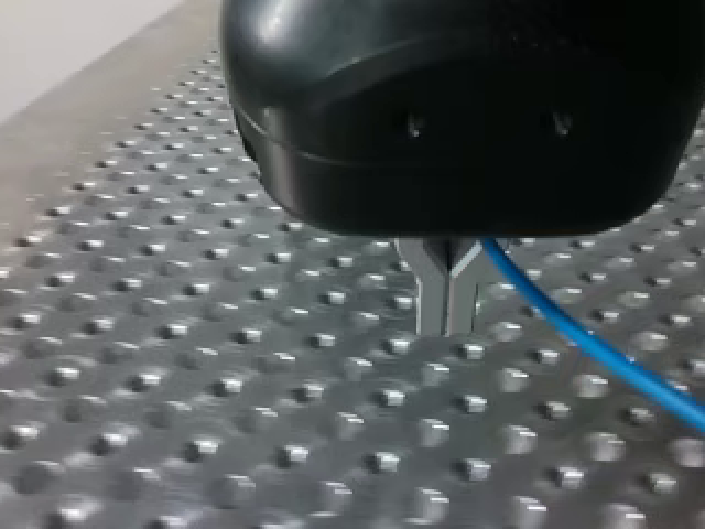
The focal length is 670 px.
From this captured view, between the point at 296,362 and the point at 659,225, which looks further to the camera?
the point at 659,225

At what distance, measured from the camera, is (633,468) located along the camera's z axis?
0.144 meters

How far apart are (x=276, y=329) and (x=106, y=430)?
0.050 meters

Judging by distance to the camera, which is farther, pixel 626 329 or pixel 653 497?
pixel 626 329

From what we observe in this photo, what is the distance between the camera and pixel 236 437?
0.152m

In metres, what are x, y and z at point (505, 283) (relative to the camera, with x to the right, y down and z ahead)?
(0.047, 0.006, 0.205)

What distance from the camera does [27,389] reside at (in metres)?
0.165

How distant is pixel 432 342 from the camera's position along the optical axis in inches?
7.06

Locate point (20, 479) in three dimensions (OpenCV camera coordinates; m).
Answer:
(-0.068, 0.045, 0.142)

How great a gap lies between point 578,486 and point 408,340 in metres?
0.059

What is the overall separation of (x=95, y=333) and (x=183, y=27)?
320 millimetres

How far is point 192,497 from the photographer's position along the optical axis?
0.454 feet

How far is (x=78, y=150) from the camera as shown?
0.283m

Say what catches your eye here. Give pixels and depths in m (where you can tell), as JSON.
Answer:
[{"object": "cable", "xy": [648, 386]}, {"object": "table", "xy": [142, 364], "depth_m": 0.173}]

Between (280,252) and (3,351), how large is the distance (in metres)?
0.082

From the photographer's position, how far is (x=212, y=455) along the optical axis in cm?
14.7

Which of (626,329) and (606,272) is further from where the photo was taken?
(606,272)

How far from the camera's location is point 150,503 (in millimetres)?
137
